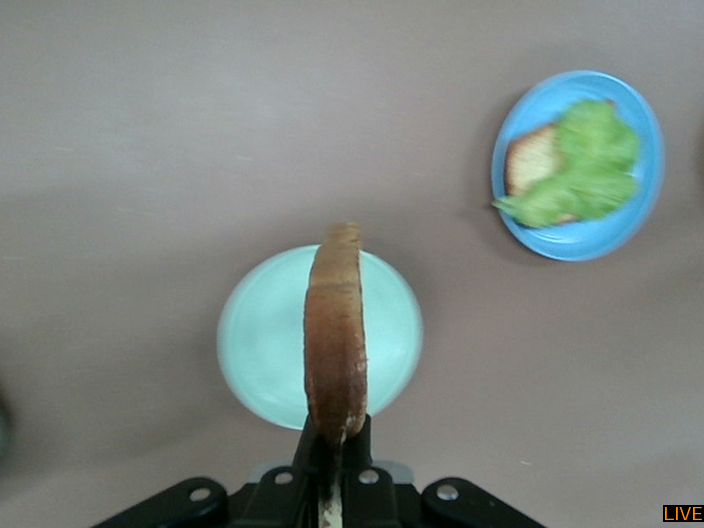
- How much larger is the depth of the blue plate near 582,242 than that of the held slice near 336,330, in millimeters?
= 382
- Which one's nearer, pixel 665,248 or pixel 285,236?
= pixel 285,236
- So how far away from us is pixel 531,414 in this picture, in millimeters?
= 576
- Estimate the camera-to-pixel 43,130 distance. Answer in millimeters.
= 420
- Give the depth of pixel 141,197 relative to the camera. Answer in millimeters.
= 446
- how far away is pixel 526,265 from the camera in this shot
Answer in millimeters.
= 533
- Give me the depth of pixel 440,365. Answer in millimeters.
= 539
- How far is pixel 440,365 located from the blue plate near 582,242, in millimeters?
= 212
